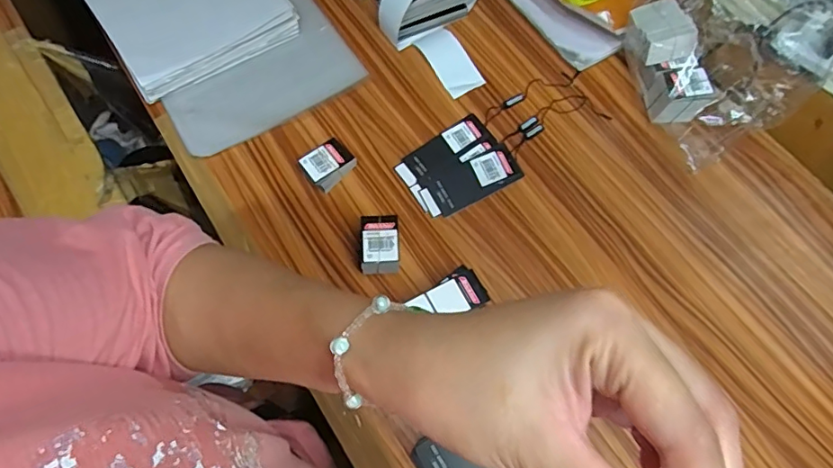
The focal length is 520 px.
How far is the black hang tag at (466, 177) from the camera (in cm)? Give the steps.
Endpoints: (429, 212), (519, 166)
True size ≈ 11.5 cm
Size in pixels = √((519 - 429)² + (212 - 166)²) = 101 px
Depth = focal length · true size / size in pixels = 520 · 11.5 / 101 = 59.2 cm
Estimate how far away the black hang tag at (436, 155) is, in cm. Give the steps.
Endpoints: (400, 179), (482, 124)
True size ≈ 11.5 cm
Size in pixels = √((482 - 400)² + (179 - 124)²) = 99 px
Depth = focal length · true size / size in pixels = 520 · 11.5 / 99 = 60.4 cm
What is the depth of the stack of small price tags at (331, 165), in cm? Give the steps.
Endpoints: (309, 180), (345, 146)
True size ≈ 5.6 cm
Size in pixels = √((345 - 309)² + (180 - 146)²) = 50 px
Depth = focal length · true size / size in pixels = 520 · 5.6 / 50 = 58.2 cm
